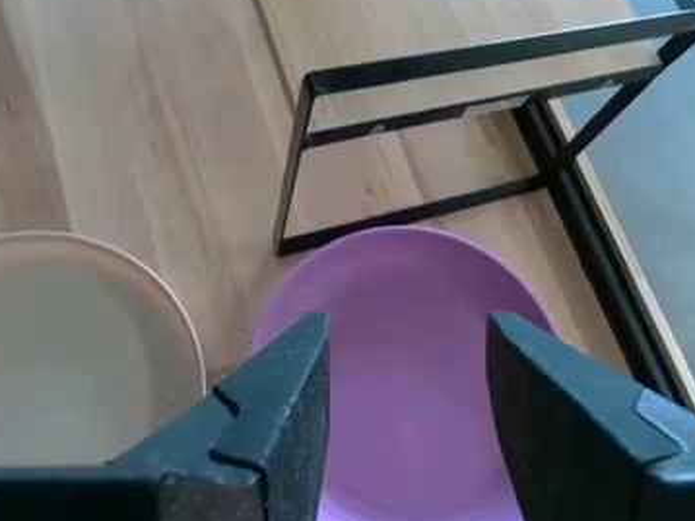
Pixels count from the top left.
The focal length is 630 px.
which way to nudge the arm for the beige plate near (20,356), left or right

left

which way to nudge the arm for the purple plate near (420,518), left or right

right

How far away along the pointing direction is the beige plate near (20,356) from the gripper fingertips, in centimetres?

20.3

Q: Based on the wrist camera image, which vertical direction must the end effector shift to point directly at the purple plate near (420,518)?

down

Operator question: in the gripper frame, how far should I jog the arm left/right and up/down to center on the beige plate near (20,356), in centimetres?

19.7 to the left; 13.1 down

